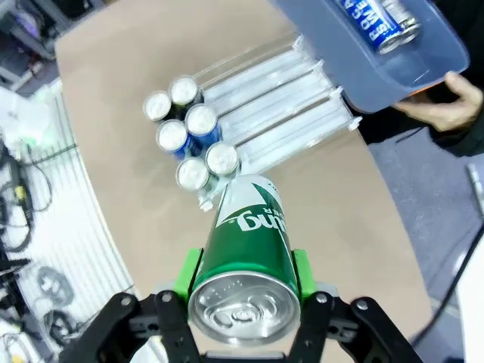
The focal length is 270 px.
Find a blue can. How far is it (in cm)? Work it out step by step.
Position in the image: (202, 120)
Opposite edges: (188, 130), (217, 121)
Size in pixels = √((217 - 188)² + (130 - 121)²) = 30 px
Physical size ≈ 4.8 cm
Depth = focal length · physical size / size in pixels = 270 · 4.8 / 30 = 43.2 cm
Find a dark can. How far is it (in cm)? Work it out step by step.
Position in the image: (185, 94)
Opposite edges: (173, 102), (199, 88)
Size in pixels = √((199 - 173)² + (102 - 88)²) = 30 px
Physical size ≈ 5.1 cm
Depth = focal length · physical size / size in pixels = 270 · 5.1 / 30 = 45.9 cm
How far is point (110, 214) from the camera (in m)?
0.560
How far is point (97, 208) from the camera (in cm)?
69.8
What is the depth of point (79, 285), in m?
0.681
